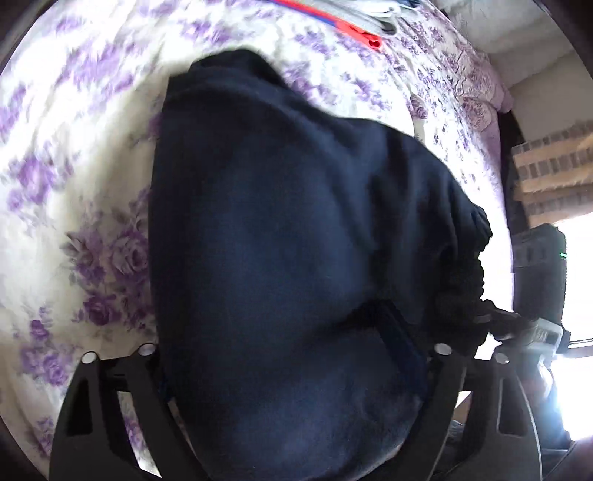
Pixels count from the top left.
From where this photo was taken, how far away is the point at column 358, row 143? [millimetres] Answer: The point at column 358, row 143 sits about 112 millimetres away.
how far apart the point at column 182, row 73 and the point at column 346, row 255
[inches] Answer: Just about 5.6 inches.
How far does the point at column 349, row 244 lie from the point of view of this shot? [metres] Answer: 0.106 metres from the camera.
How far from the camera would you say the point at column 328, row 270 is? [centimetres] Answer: 9.7 centimetres.
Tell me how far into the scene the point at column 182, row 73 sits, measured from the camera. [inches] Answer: Depth: 3.8 inches.
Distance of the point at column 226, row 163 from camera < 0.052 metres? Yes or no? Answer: No
